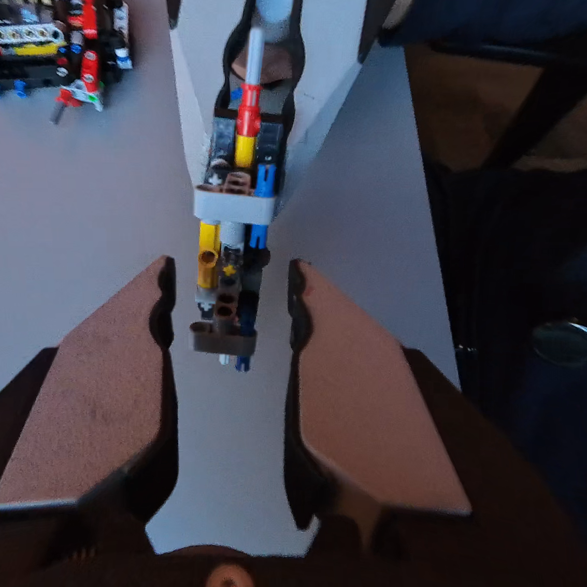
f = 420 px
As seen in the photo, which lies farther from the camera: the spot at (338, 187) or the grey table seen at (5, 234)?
the spot at (338, 187)

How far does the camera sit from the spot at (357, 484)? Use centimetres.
6.7 centimetres

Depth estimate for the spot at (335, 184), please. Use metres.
0.271 metres

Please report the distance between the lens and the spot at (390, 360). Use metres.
0.093 metres

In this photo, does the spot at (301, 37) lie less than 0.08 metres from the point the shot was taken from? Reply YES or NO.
NO

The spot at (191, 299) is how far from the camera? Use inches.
9.1 inches

